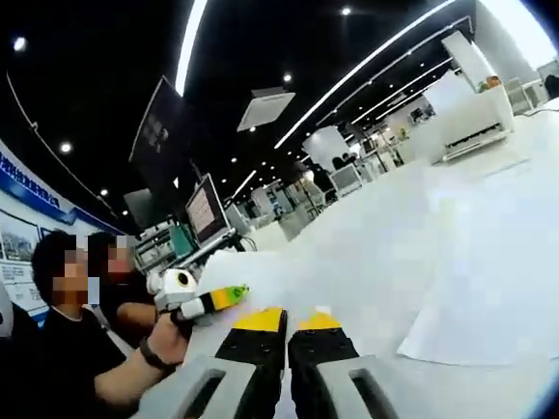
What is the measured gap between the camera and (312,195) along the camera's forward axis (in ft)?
13.589

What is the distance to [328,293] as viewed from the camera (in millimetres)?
260

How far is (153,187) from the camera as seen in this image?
967 mm

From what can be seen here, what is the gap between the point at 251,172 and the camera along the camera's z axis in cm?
523.6

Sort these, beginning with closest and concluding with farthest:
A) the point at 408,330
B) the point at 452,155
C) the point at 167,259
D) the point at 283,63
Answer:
the point at 408,330 → the point at 452,155 → the point at 283,63 → the point at 167,259

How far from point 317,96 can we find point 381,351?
4.739m

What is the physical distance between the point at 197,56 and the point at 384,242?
265.1 centimetres

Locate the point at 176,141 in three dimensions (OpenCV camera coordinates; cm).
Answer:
(-42.7, -28.3, 73.2)

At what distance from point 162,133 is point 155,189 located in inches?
13.96

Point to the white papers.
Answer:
(459, 262)

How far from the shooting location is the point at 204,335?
23.2 cm

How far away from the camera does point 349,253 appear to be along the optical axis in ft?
1.164

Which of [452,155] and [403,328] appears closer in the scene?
[403,328]

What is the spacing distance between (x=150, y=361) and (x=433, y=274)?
1.332 feet

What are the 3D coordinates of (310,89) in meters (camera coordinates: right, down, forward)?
(0.618, -2.494, 3.662)

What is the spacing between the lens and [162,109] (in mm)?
675

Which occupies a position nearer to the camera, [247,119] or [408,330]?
[408,330]

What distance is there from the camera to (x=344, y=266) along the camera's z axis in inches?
12.37
